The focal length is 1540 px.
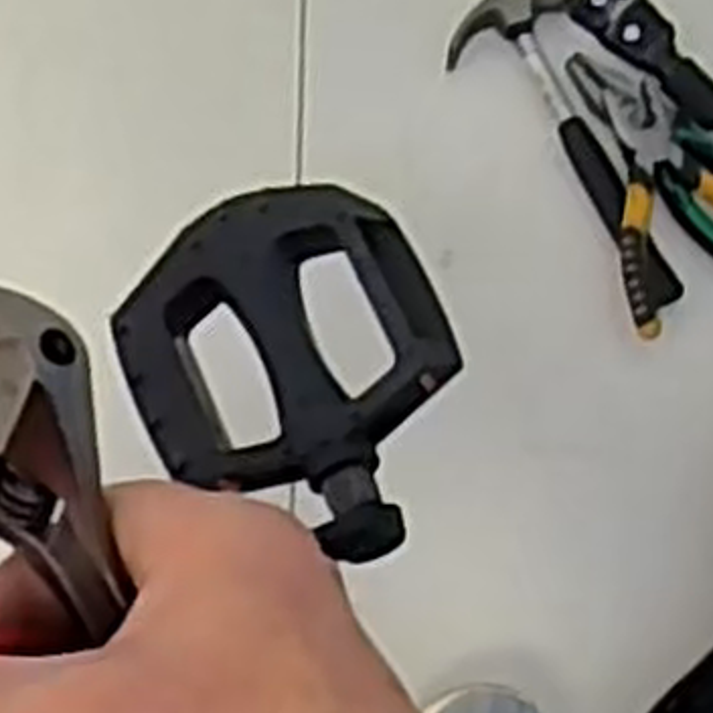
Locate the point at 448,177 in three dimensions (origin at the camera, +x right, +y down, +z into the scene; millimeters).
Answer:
(56, -107, 933)

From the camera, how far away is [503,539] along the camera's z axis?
87.0 cm

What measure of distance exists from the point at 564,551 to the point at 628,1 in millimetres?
341

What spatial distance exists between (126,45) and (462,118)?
0.714 feet

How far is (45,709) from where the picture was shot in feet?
0.890

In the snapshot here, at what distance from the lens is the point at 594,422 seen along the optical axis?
89.9 centimetres

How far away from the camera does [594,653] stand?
84.2 centimetres

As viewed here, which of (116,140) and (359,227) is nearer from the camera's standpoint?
(359,227)

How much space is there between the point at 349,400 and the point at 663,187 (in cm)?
51.7

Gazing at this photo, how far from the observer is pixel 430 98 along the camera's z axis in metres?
0.954

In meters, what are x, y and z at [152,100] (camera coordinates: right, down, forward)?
(-0.124, -0.157, 0.981)

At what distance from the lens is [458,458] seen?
0.877 metres

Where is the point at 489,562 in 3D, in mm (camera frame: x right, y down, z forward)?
(75, 116, 862)

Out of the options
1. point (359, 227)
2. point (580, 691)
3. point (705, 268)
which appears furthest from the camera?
point (705, 268)

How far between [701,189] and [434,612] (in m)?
0.298

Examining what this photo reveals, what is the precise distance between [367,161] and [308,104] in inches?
2.14

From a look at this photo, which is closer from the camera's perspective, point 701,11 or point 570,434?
point 570,434

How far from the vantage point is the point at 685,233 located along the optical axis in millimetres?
914

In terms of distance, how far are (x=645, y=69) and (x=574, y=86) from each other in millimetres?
44

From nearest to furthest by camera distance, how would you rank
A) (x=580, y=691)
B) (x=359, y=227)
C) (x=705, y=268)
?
(x=359, y=227) < (x=580, y=691) < (x=705, y=268)

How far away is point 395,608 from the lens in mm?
832

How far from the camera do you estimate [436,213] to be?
93.1cm

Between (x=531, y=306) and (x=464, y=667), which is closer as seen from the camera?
(x=464, y=667)
